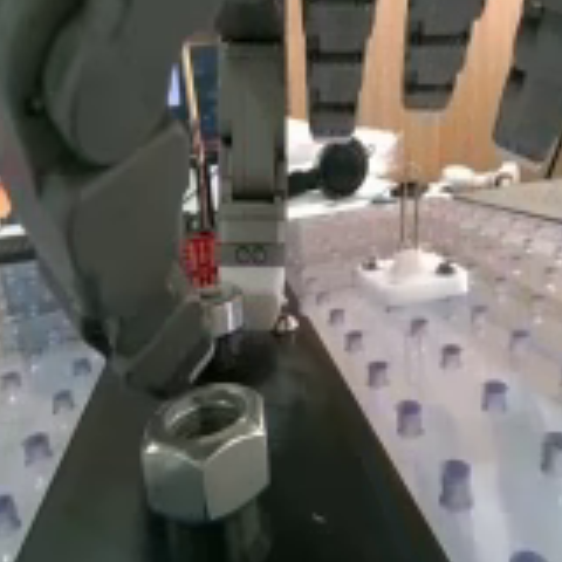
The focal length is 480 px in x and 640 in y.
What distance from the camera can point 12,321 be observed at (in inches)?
9.72

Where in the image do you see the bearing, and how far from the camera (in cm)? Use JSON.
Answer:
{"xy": [226, 310], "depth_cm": 13.4}

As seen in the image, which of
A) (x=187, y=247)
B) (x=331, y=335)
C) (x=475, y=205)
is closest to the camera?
(x=331, y=335)

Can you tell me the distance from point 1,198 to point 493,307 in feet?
3.370

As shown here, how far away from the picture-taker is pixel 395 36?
2.494 metres

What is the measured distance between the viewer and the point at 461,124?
2.657m

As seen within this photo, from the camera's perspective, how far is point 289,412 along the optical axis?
0.115 metres

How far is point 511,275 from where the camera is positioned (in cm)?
20.7

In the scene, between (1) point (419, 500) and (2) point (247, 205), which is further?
(2) point (247, 205)

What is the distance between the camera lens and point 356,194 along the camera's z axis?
102.0 centimetres

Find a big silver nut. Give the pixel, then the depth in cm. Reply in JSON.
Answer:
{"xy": [205, 454], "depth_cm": 6.9}

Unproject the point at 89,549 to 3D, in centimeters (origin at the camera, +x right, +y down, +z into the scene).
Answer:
(-3.2, 3.4, 8.3)

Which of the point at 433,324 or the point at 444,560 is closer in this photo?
the point at 444,560

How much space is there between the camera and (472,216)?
339mm

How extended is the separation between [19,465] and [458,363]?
0.402 ft

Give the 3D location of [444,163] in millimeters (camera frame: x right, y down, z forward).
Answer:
(922, -501, 2665)

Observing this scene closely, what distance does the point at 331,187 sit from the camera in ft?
3.292

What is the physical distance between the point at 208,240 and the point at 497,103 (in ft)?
9.504
